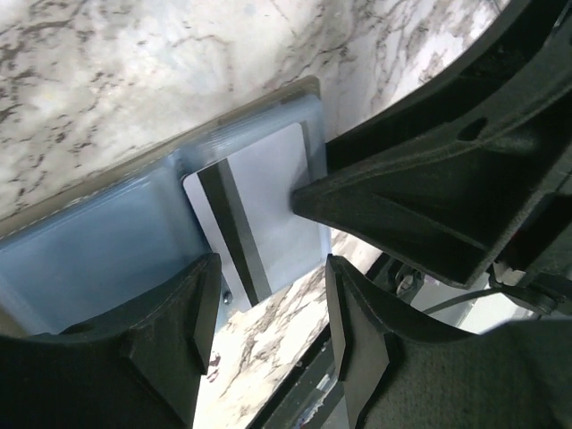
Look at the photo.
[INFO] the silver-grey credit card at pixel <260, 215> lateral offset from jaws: Left 0.6 centimeters.
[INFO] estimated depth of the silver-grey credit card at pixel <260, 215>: 15.4 centimeters.
